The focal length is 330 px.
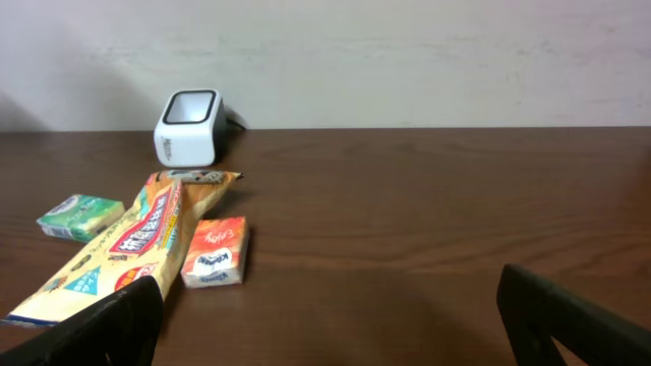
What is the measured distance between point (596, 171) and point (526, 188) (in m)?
0.12

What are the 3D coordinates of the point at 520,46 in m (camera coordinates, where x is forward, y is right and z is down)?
(0.519, 0.314, -0.215)

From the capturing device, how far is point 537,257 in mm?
316

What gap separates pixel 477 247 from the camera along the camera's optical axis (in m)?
0.33

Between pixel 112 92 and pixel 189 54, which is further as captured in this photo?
pixel 112 92

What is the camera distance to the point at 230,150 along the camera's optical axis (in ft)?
1.78

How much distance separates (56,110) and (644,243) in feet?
2.98

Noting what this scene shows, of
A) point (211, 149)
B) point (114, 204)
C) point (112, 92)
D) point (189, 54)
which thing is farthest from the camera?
point (112, 92)

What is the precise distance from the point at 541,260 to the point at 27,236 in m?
0.55

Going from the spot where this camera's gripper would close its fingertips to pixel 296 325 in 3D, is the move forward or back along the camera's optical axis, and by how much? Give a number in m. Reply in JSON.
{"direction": "forward", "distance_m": 0.170}

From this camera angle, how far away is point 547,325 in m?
0.07

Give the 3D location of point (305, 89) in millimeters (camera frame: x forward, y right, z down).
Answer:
(578, -30, -161)

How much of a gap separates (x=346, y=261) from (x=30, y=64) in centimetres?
67.2

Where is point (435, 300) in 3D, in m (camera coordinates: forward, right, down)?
(0.280, 0.096, 0.101)

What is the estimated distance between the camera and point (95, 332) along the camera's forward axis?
68 mm

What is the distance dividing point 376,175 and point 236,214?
7.74 inches

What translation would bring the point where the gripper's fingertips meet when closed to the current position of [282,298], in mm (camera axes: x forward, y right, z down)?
(194, -35, 67)

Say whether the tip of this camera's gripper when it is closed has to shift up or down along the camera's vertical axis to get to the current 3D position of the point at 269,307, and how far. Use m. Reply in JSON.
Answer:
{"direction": "down", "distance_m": 0.073}

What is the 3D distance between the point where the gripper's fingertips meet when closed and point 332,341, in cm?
18.1

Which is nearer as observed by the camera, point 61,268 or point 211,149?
point 61,268

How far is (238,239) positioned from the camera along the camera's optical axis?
12.32 inches

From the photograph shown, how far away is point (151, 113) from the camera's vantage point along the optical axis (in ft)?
2.03

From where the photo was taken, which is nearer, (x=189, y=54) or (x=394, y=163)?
(x=394, y=163)

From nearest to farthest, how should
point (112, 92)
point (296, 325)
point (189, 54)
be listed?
1. point (296, 325)
2. point (189, 54)
3. point (112, 92)

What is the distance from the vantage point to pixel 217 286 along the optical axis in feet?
1.00

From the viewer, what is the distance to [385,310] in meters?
0.27

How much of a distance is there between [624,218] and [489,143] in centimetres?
21.0
